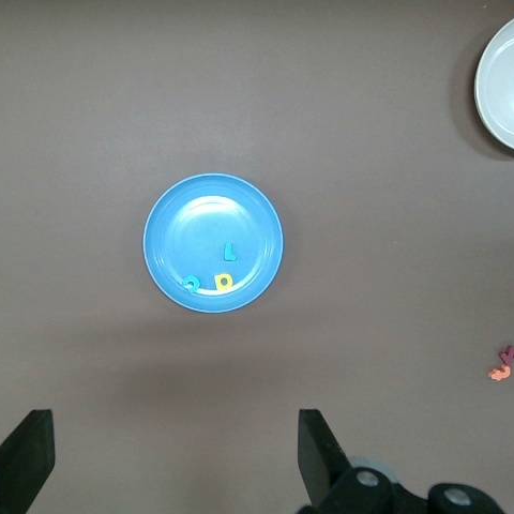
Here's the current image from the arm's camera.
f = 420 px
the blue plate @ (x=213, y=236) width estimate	20 cm.
